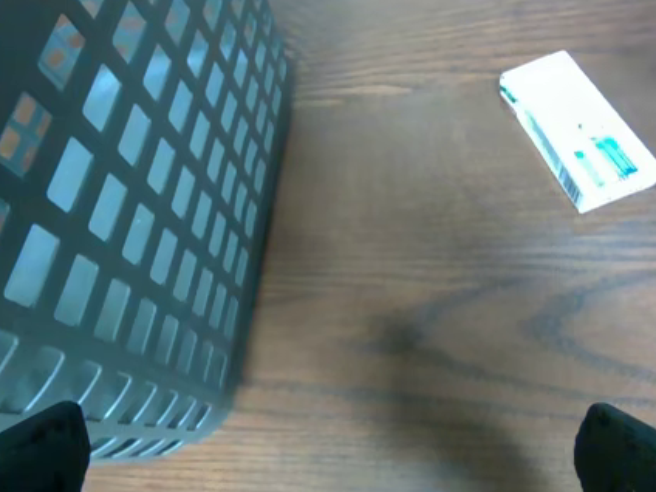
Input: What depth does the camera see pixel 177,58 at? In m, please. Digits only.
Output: 0.242
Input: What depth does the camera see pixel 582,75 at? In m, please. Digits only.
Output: 0.356
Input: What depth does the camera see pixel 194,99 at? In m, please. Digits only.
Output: 0.258
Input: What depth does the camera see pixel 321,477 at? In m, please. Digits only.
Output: 0.307
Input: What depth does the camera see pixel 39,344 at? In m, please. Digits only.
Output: 0.160
